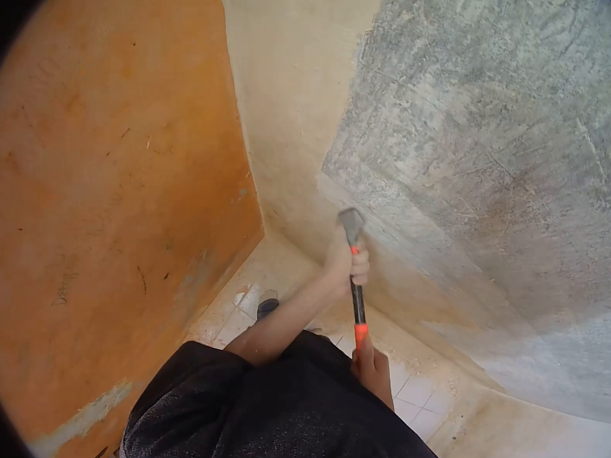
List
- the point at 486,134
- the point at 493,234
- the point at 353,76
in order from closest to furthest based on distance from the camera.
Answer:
the point at 486,134
the point at 353,76
the point at 493,234

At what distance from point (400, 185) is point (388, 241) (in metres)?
0.180

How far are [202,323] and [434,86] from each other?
4.772 feet

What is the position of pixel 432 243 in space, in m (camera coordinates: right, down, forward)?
(0.189, 0.021, 0.322)

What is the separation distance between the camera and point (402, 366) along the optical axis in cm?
136.1

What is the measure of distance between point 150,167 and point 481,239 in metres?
0.440

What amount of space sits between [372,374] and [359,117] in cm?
38.5

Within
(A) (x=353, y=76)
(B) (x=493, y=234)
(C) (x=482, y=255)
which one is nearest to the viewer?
(A) (x=353, y=76)

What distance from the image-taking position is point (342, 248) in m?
0.391

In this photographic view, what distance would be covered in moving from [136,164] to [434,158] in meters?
0.349

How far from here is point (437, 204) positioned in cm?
24.5

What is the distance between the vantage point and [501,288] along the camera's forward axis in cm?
26.3

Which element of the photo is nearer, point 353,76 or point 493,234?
point 353,76

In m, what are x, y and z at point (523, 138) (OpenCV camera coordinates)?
(0.151, -0.067, 0.107)

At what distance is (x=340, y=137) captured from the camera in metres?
0.273

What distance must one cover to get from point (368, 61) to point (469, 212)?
7.15 inches

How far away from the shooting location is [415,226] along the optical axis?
318 millimetres

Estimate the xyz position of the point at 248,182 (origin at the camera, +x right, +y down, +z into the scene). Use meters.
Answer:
(-0.162, -0.129, 0.653)

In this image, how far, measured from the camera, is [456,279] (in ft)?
1.156

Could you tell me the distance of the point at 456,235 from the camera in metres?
0.262

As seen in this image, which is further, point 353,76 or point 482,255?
point 482,255

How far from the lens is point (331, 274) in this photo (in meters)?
0.378

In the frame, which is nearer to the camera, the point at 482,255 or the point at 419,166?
the point at 419,166
